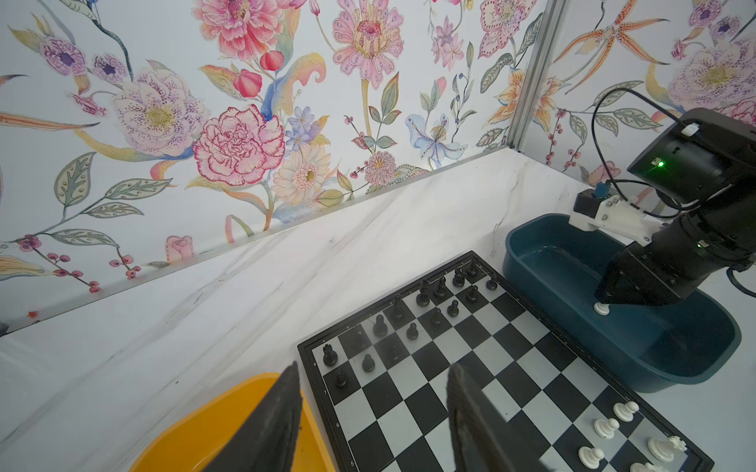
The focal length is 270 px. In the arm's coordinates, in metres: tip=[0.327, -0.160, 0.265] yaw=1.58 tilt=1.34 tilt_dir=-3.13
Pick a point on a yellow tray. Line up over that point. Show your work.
Yellow tray: pixel (190, 443)
Spot straight below the gripper: below the picture
Error right in the picture ≈ -0.190 m
Error up in the picture ≈ 0.038 m
Picture right, in the arm's axes = (cos(yaw), sin(yaw)) = (cos(1.58), sin(1.58)) = (-0.009, 1.000)
Picture up, in the arm's axes = (-sin(yaw), cos(yaw)) = (-1.000, -0.009)
Move = error right · picture right + error up · picture up = -0.190 · (-0.009, 1.000) + 0.038 · (-1.000, -0.009) = (-0.036, -0.190) m
Target = tip + move = (0.327, -0.160) + (-0.036, -0.190) = (0.291, -0.350) m
Length of the move = √((-0.036)² + (-0.190)²) = 0.193 m
Lined up before moving (within 0.02 m)? 0.193 ≥ 0.02, so no
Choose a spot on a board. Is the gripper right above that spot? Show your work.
Board: pixel (549, 387)
Spot straight below the gripper: below the picture
Error right in the picture ≈ 0.199 m
Error up in the picture ≈ 0.083 m
Picture right, in the arm's axes = (cos(yaw), sin(yaw)) = (cos(1.58), sin(1.58)) = (-0.009, 1.000)
Picture up, in the arm's axes = (-sin(yaw), cos(yaw)) = (-1.000, -0.009)
Move = error right · picture right + error up · picture up = 0.199 · (-0.009, 1.000) + 0.083 · (-1.000, -0.009) = (-0.085, 0.198) m
Target = tip + move = (0.327, -0.160) + (-0.085, 0.198) = (0.242, 0.038) m
Length of the move = √((-0.085)² + 0.198²) = 0.215 m
Lined up (within 0.02 m)? 0.215 ≥ 0.02, so no
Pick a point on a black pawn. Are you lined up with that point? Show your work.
Black pawn: pixel (329, 354)
Spot straight below the gripper: below the picture
Error right in the picture ≈ -0.059 m
Error up in the picture ≈ 0.119 m
Picture right, in the arm's axes = (cos(yaw), sin(yaw)) = (cos(1.58), sin(1.58)) = (-0.009, 1.000)
Picture up, in the arm's axes = (-sin(yaw), cos(yaw)) = (-1.000, -0.009)
Move = error right · picture right + error up · picture up = -0.059 · (-0.009, 1.000) + 0.119 · (-1.000, -0.009) = (-0.118, -0.060) m
Target = tip + move = (0.327, -0.160) + (-0.118, -0.060) = (0.209, -0.220) m
Length of the move = √((-0.118)² + (-0.060)²) = 0.132 m
Lined up (within 0.02 m)? 0.132 ≥ 0.02, so no
